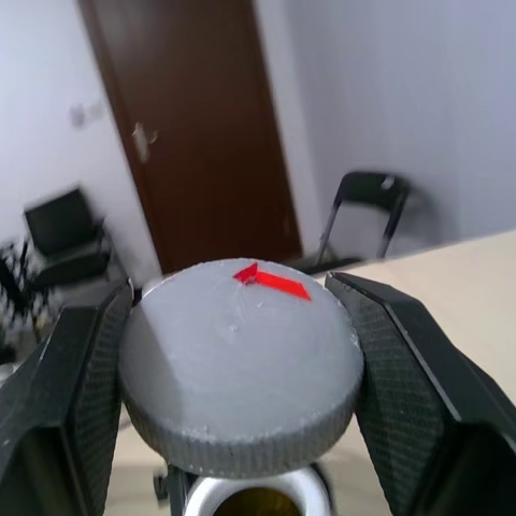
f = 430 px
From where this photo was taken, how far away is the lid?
7.6 cm.
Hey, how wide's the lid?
4.6 cm.
